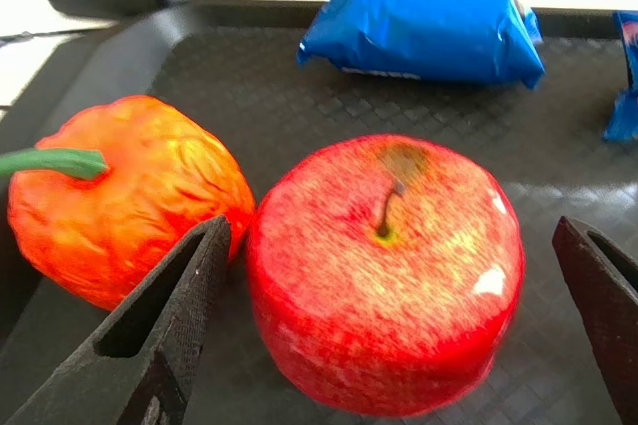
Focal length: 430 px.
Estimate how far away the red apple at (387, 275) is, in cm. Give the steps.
Real size ≈ 7.1 cm
Endpoints: (247, 248), (519, 301)
Size in pixels = √((519 − 247)² + (301 − 248)²) = 277 px
Distance = focal length × real size ÷ size in pixels = 430 × 7.1 ÷ 277 = 11.0 cm
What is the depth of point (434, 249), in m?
0.103
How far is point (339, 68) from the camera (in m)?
0.226
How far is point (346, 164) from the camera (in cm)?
11.7
